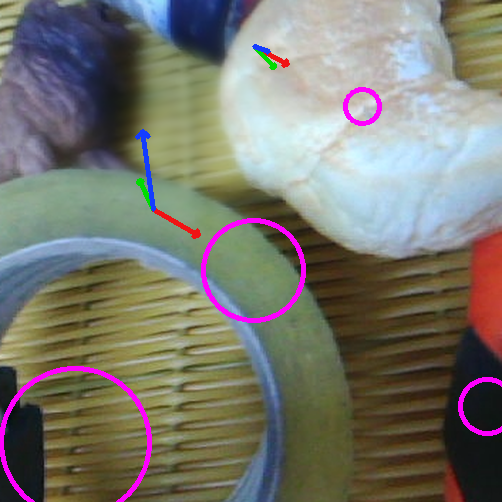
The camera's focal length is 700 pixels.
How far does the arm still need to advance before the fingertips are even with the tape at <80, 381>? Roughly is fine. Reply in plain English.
0.09m along the approach axis.
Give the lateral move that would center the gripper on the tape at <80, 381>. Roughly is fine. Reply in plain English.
Close to 0.05m left.
